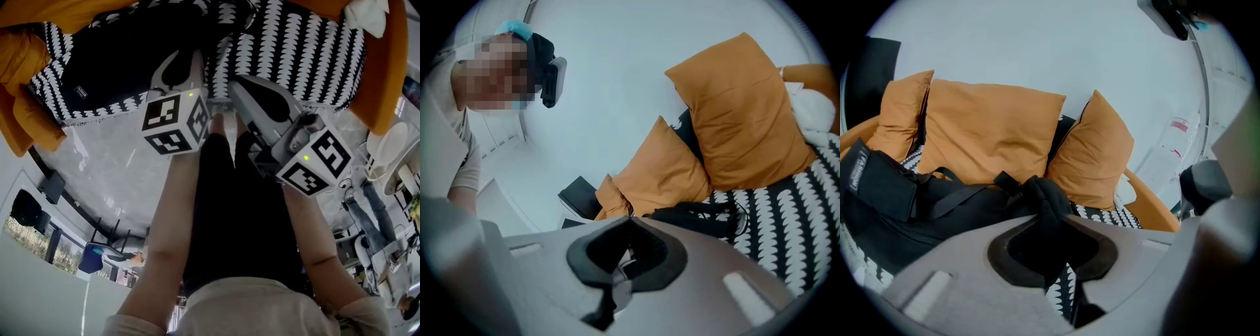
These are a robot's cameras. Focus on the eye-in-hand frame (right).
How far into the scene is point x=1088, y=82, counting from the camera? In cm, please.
roughly 38.6 centimetres
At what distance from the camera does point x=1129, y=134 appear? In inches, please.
roughly 18.5 inches
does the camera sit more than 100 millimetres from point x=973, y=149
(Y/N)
Y
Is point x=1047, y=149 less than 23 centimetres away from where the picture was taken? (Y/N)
N
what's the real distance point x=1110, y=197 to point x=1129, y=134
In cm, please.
roughly 38.4 centimetres
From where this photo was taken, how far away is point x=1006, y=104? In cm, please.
roughly 24.5 centimetres
